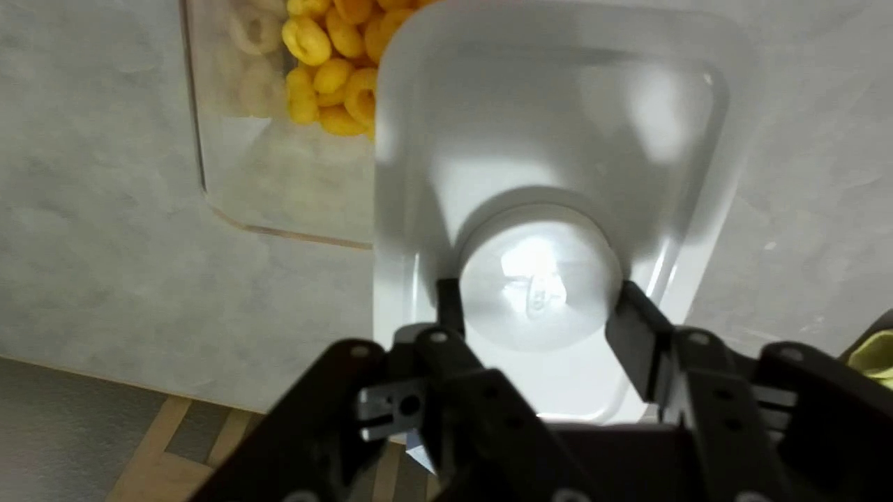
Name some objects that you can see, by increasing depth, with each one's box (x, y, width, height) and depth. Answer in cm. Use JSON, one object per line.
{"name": "white plastic tray", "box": [373, 0, 384, 423], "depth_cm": 15.3}
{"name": "yellow ring snack", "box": [282, 15, 50, 51], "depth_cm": 29.8}
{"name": "yellow ring snack", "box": [364, 13, 23, 52], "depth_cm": 30.5}
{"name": "yellow ring snack", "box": [325, 8, 40, 50], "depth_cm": 30.5}
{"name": "yellow ring snack", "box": [313, 59, 41, 34], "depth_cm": 31.3}
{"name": "yellow ring snack", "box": [344, 68, 33, 60], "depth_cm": 31.4}
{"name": "yellow ring snack", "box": [317, 86, 28, 21], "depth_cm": 32.2}
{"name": "yellow ring snack", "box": [285, 66, 34, 58], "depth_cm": 32.6}
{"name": "yellow ring snack", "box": [319, 105, 48, 31], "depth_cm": 33.1}

